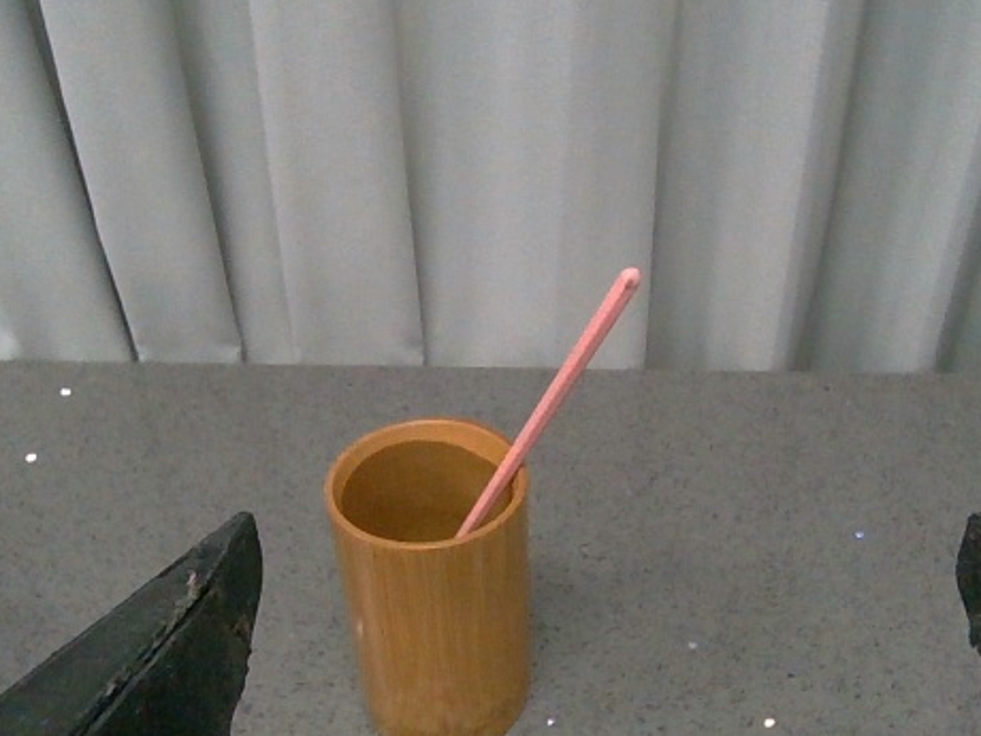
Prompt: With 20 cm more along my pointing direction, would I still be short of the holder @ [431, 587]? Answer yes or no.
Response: no

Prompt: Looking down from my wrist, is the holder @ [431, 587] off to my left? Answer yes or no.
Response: yes

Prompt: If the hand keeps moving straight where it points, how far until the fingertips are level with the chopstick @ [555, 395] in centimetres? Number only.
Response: 17.7

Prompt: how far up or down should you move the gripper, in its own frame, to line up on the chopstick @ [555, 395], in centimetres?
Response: 9.7 down

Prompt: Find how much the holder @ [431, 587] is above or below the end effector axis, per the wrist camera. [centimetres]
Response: 16.9 down

